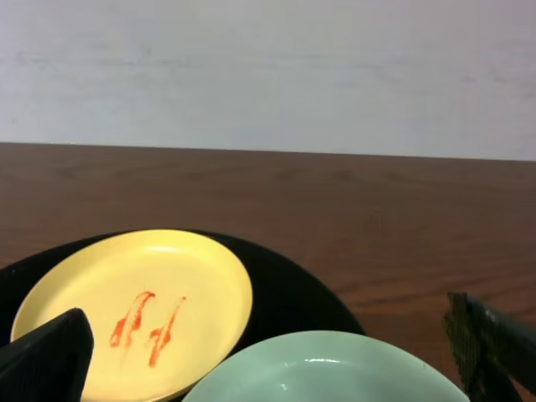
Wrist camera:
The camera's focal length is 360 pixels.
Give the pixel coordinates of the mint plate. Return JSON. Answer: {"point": [324, 374]}
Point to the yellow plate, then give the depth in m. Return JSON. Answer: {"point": [134, 307], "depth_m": 0.307}
